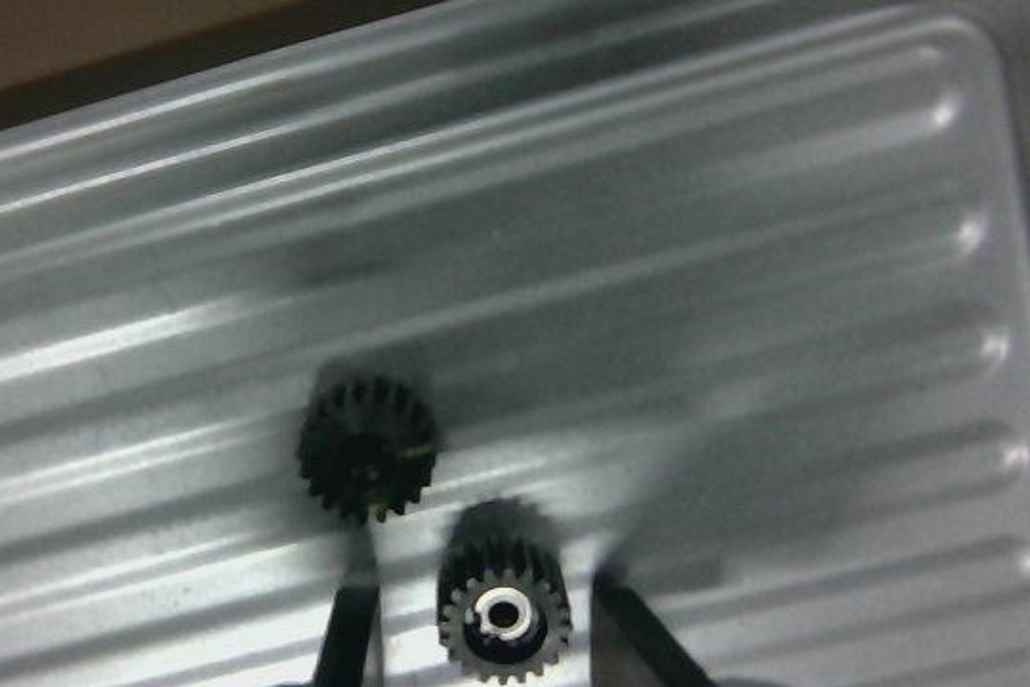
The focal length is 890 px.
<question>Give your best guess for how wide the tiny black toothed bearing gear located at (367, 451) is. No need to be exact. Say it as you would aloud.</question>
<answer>two centimetres</answer>
